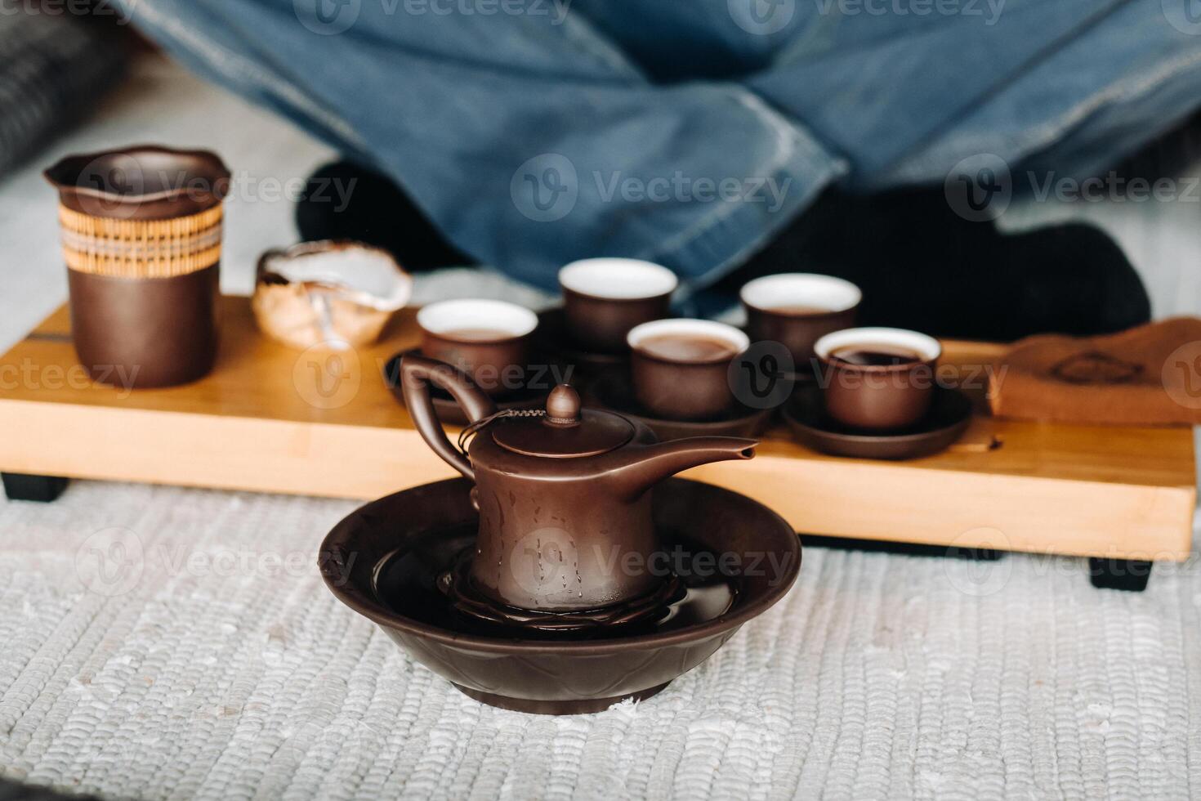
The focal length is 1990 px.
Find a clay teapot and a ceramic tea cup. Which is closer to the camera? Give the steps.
Clay teapot: at (557, 493), depth ~ 80.2 cm
Ceramic tea cup: at (878, 376), depth ~ 95.4 cm
Depths: 80.2 < 95.4
Answer: clay teapot
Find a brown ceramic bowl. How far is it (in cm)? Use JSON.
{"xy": [549, 660], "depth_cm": 79.1}
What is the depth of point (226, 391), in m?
1.04
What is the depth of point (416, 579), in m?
0.87
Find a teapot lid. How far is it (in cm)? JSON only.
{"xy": [564, 429], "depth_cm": 81.2}
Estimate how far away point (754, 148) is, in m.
1.23
